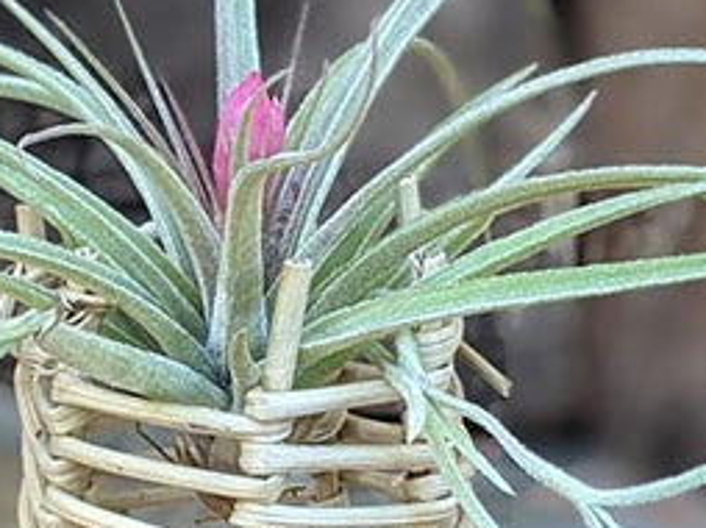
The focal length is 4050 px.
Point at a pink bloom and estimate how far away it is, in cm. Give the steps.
Location: (245, 132)
Edges: (220, 204), (265, 81)
Size in the image = √((265 - 220)² + (204 - 81)²) = 131 px
True size ≈ 1.8 cm
Distance = focal length × true size / size in the image = 4050 × 1.8 / 131 = 55.6 cm
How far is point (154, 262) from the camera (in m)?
0.549
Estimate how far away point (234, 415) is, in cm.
53.5
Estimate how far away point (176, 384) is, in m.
0.540
